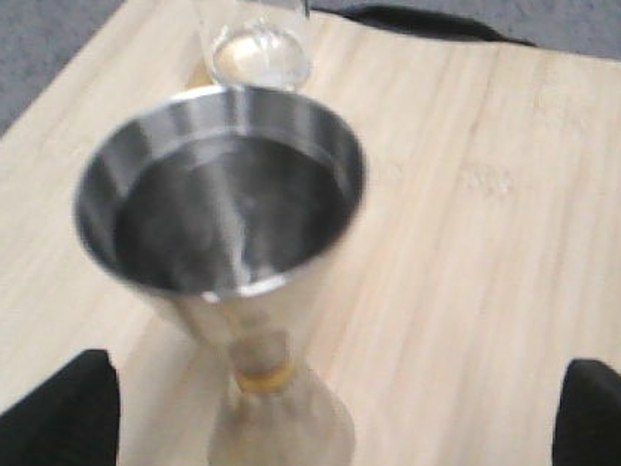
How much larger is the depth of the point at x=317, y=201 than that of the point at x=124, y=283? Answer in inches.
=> 0.8 inches
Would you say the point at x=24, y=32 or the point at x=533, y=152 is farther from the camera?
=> the point at x=24, y=32
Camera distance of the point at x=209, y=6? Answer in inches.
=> 10.5 inches
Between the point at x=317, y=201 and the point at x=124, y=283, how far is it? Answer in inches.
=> 1.6 inches
